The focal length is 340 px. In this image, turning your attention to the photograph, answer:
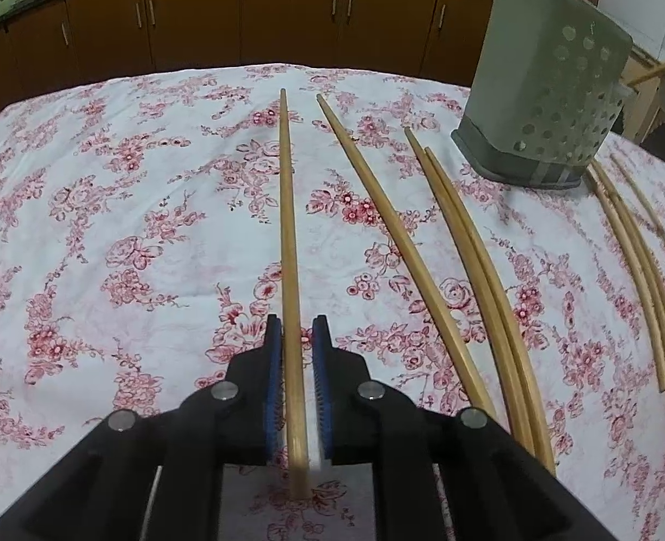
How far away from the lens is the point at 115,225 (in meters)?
0.148

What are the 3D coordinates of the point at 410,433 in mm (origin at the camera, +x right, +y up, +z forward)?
(18, -37, 69)

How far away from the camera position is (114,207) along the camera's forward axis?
155 mm

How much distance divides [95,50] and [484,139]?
149.5 centimetres

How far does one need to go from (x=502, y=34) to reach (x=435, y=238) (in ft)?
0.460

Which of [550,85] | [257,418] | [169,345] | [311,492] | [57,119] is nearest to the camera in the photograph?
[257,418]

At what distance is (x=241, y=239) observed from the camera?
153 mm

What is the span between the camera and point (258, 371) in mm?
90

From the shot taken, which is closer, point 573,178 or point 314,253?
point 314,253

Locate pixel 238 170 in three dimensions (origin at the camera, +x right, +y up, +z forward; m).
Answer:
(-0.054, 0.057, 0.181)

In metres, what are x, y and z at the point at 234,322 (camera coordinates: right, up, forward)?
(-0.039, -0.021, 0.129)

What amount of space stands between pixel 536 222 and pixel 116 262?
0.247 m

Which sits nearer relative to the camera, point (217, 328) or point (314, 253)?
point (217, 328)

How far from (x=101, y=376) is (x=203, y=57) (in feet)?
4.439

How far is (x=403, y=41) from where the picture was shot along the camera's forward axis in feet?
3.581

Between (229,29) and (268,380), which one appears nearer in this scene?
(268,380)

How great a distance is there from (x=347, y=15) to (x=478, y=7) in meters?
0.557

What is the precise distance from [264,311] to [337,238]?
0.169 feet

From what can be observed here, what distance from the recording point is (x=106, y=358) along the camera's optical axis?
0.360ft

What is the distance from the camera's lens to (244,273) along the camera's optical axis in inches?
5.64

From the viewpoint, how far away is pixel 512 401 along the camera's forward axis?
0.121m

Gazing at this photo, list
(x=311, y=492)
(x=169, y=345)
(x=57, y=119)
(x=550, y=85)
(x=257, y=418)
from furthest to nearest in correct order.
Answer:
1. (x=57, y=119)
2. (x=550, y=85)
3. (x=169, y=345)
4. (x=311, y=492)
5. (x=257, y=418)

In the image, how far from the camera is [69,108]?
217mm
